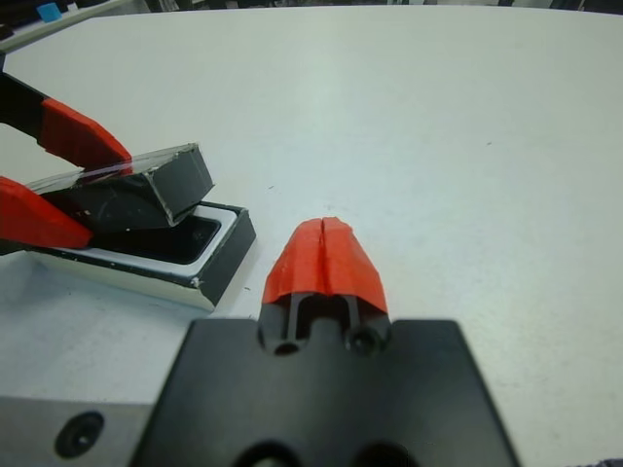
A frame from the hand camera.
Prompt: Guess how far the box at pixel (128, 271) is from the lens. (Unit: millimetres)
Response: That's 126 mm.

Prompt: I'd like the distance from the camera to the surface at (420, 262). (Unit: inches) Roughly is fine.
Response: I'd say 6 in.

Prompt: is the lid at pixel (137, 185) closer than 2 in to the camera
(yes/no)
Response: no

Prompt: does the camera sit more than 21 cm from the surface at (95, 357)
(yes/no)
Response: no

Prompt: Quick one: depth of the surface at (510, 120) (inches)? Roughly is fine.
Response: Roughly 8 in.

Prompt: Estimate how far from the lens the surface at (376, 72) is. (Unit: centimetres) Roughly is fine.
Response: The camera is 29 cm from the surface at (376, 72).

